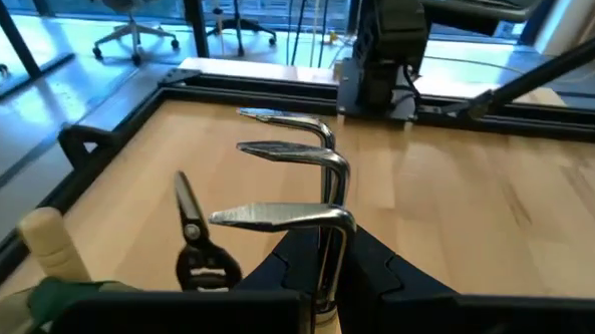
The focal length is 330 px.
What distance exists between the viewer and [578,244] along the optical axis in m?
0.365

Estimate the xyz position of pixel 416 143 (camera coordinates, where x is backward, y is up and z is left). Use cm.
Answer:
(-49.6, 3.5, -18.1)

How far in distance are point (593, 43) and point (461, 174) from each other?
0.765 ft

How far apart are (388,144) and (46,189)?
175.7 centimetres

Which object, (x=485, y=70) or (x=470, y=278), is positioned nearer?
(x=470, y=278)

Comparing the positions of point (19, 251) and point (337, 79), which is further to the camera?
point (337, 79)

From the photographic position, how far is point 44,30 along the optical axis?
311.9 centimetres

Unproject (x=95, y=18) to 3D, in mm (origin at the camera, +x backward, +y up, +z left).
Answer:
(-3282, 1527, 2076)

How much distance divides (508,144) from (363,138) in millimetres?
221

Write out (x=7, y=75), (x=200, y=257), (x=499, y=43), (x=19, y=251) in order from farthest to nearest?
(x=499, y=43) → (x=7, y=75) → (x=19, y=251) → (x=200, y=257)

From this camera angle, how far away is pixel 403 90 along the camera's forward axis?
54.2cm

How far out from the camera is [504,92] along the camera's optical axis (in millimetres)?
480

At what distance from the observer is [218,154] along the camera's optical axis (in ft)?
1.514

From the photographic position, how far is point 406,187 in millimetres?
425

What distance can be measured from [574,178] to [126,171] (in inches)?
23.93

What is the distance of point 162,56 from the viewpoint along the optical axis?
2.754 metres

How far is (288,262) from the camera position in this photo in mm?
70
